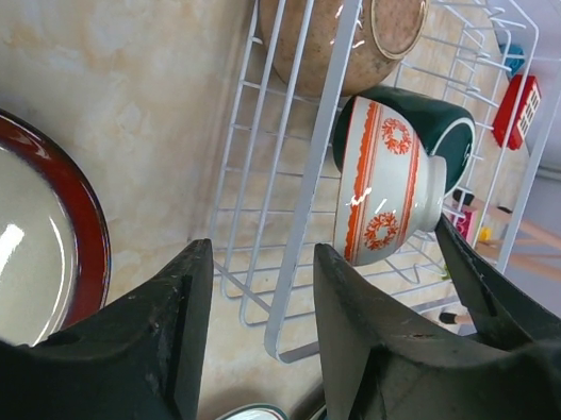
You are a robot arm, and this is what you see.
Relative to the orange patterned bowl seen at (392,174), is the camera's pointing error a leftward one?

yes

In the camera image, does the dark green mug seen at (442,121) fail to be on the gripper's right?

no

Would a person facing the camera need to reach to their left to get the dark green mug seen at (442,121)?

yes

